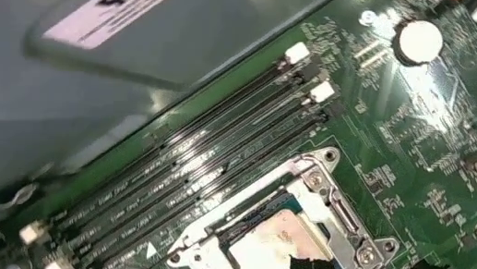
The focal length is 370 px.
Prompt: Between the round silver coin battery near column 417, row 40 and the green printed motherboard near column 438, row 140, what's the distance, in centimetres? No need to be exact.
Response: 5 centimetres

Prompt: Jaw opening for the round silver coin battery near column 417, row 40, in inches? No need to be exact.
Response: 1 inch

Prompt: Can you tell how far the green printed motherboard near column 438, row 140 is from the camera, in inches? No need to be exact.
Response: 7 inches

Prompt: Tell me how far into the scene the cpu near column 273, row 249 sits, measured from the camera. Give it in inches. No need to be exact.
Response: 7 inches

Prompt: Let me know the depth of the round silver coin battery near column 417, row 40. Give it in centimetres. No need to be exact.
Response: 18 centimetres

